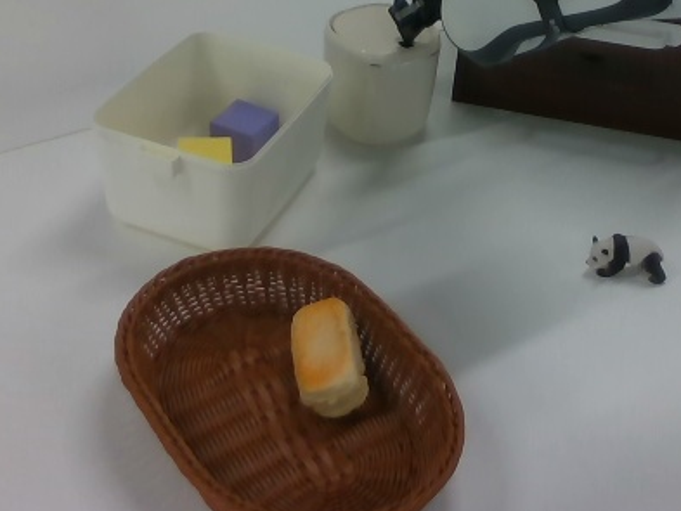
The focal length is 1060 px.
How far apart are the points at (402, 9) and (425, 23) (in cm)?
4.7
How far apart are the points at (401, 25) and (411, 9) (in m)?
0.021
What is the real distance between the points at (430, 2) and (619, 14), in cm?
34.7
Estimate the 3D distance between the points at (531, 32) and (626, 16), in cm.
9.9
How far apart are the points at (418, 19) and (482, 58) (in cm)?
27.8
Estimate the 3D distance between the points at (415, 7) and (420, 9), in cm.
0.8
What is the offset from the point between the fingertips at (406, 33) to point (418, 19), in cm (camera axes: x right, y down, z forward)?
1.4, -1.2, -4.7
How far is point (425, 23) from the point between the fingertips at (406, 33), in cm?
7.2
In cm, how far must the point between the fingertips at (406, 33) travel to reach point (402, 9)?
10.8
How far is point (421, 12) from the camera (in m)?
1.168
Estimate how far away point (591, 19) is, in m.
0.857
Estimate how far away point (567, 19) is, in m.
0.873
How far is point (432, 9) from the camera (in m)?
1.176
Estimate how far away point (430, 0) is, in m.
1.149
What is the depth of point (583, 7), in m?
0.857
